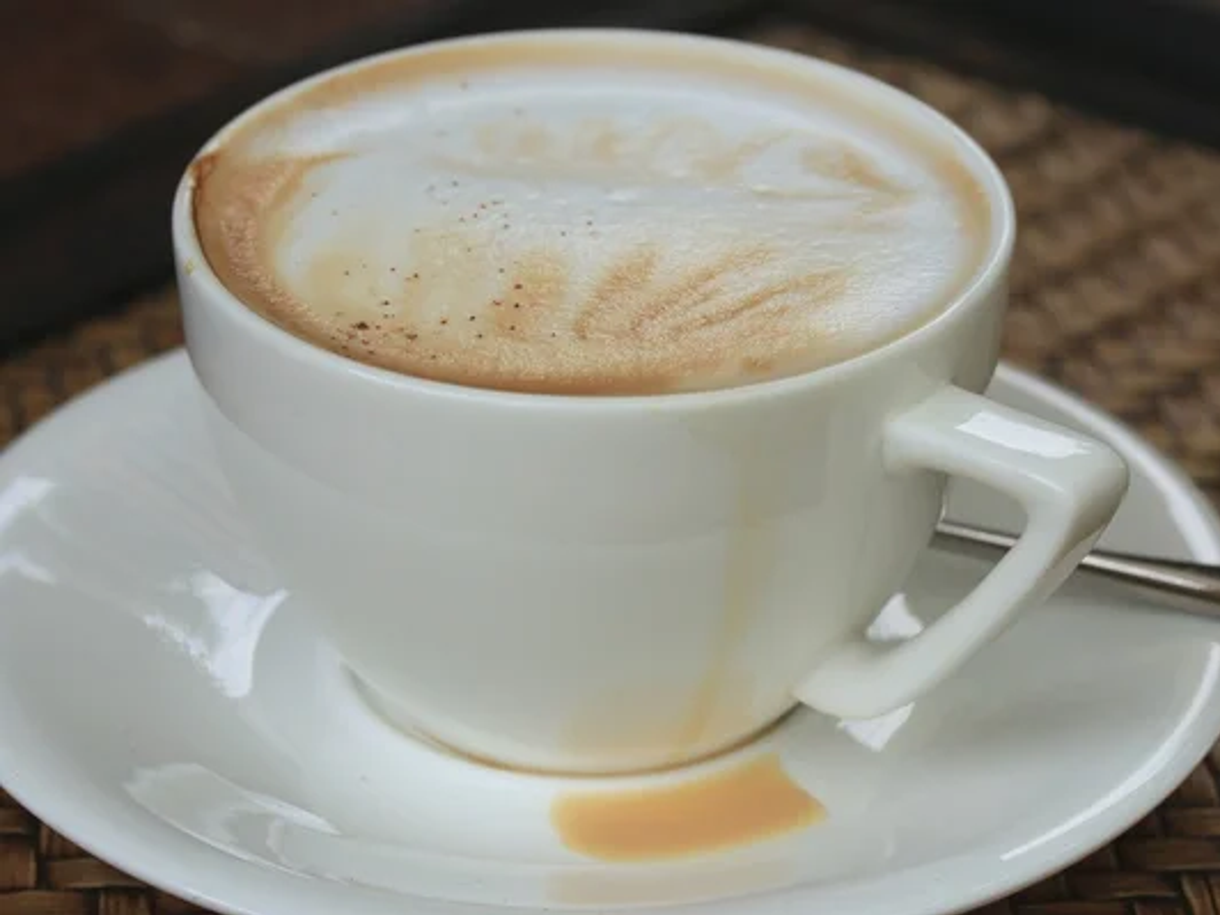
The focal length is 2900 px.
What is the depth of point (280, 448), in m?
0.326
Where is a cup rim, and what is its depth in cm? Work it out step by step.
Pixel: (730, 393)
Opposite edges: (180, 248), (1012, 214)
Apparent span = √((1012 - 180)² + (248 - 214)²) = 833 px
Physical span ≈ 9.6 cm
Depth = focal length × physical span / apparent span = 2900 × 9.6 / 833 = 33.4 cm
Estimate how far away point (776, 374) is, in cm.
31.8
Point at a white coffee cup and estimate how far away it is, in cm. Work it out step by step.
Pixel: (636, 521)
Opposite edges: (257, 528), (1117, 501)
Apparent span = √((1117 - 257)² + (528 - 501)²) = 860 px
Physical span ≈ 9.6 cm
Depth = focal length × physical span / apparent span = 2900 × 9.6 / 860 = 32.4 cm
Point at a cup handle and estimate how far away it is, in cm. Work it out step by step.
Pixel: (1019, 579)
Opposite edges: (858, 716), (1056, 425)
Apparent span = √((1056 - 858)² + (716 - 425)²) = 352 px
Physical span ≈ 3.9 cm
Depth = focal length × physical span / apparent span = 2900 × 3.9 / 352 = 32.1 cm
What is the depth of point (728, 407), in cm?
30.9
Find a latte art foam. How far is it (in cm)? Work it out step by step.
Pixel: (581, 225)
Opposite edges: (196, 205), (980, 239)
Apparent span = √((980 - 196)² + (239 - 205)²) = 785 px
Physical span ≈ 9.4 cm
Depth = focal length × physical span / apparent span = 2900 × 9.4 / 785 = 34.7 cm
